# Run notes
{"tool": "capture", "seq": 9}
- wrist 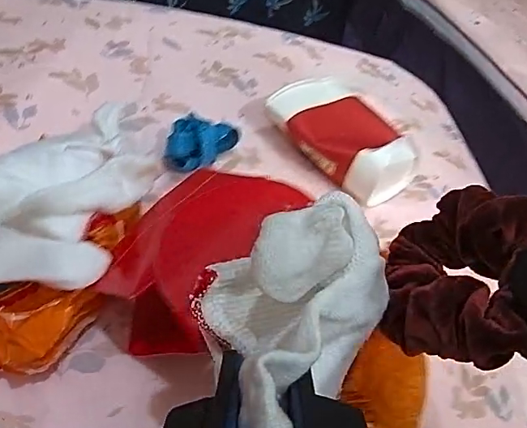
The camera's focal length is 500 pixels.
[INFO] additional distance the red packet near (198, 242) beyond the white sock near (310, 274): 7.0 centimetres
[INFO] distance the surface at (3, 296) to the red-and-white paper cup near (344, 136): 20.9 centimetres
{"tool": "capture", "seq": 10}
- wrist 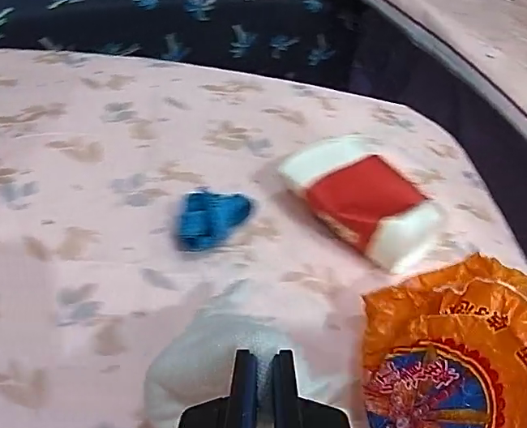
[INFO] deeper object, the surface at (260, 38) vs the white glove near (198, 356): the surface at (260, 38)
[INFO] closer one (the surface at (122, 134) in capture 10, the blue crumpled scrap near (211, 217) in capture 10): the blue crumpled scrap near (211, 217) in capture 10
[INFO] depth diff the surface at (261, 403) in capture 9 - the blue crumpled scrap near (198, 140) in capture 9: -17.6 centimetres
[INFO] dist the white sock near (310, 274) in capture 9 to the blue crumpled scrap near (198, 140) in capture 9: 17.2 centimetres
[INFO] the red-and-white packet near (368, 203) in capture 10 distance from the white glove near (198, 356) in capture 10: 17.2 centimetres
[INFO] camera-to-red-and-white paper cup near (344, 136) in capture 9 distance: 29.8 centimetres
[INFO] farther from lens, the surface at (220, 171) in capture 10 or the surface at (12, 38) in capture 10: the surface at (12, 38) in capture 10
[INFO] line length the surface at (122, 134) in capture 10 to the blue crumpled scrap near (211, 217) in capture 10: 10.2 centimetres
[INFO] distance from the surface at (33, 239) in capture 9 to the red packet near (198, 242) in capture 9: 6.8 centimetres
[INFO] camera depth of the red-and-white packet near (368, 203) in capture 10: 28.0 centimetres
